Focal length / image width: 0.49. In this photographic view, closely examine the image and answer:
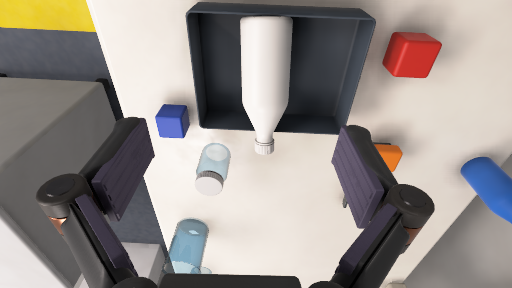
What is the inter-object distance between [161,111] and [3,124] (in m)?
1.046

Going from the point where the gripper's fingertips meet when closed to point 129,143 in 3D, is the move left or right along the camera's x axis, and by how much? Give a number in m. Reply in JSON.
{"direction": "left", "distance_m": 0.049}

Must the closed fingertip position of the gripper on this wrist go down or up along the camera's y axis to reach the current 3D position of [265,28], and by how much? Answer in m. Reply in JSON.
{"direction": "up", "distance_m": 0.140}

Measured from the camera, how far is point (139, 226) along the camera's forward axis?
235.8cm

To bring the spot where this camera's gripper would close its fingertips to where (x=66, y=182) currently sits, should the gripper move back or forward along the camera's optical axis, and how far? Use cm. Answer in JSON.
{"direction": "back", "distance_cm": 4.6}

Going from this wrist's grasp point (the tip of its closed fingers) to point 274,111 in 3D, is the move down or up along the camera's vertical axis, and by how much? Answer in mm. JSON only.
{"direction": "up", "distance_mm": 44}

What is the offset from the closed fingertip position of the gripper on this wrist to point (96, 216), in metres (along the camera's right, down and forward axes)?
(-0.044, 0.025, -0.055)

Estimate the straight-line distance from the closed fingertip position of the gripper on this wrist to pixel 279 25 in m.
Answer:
0.238

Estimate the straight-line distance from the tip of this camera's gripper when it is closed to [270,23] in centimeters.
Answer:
23.4

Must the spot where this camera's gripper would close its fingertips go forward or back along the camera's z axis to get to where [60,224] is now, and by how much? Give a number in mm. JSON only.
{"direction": "back", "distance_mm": 47}

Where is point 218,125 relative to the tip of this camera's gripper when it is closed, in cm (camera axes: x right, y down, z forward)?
(-5.7, -2.9, 30.2)

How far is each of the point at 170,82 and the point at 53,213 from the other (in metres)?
0.394

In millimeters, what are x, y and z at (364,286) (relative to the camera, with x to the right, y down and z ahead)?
(31, 41, 74)

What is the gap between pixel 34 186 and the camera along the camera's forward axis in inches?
39.10

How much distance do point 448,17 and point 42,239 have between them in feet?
4.705

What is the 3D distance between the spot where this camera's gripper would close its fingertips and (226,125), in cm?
30.7

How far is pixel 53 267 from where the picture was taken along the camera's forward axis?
1.083 m

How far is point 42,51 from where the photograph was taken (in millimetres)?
1387

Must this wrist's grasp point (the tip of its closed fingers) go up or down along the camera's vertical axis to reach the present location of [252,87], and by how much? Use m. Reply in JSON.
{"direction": "up", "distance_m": 0.075}

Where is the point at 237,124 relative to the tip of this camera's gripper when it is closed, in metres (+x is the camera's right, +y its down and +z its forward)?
(-0.025, -0.031, 0.306)
